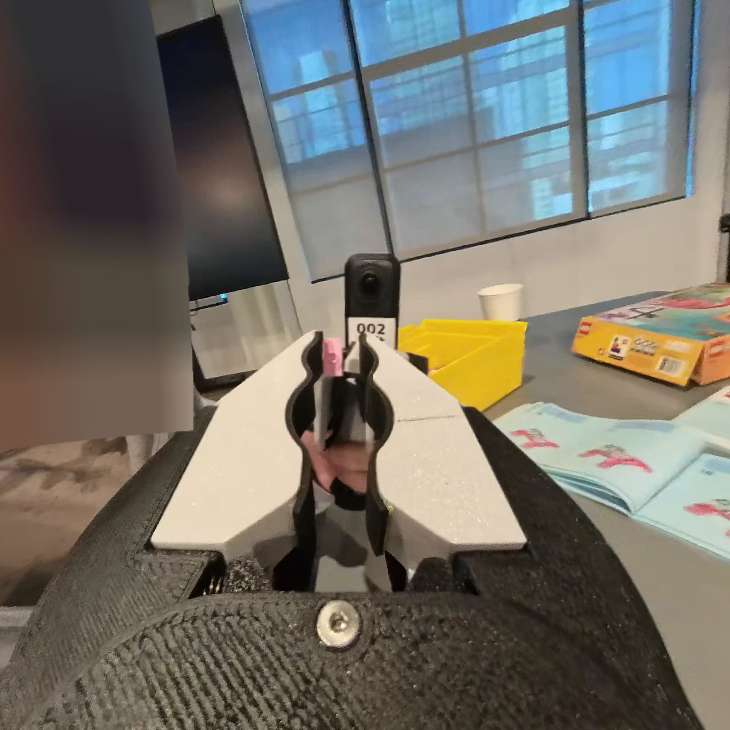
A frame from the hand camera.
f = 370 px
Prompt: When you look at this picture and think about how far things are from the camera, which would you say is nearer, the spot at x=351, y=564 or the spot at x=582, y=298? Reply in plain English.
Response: The closer one is the spot at x=351, y=564.

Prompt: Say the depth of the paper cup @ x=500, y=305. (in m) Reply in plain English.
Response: Approximately 0.78 meters.

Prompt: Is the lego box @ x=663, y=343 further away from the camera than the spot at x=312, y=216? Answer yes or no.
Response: No.

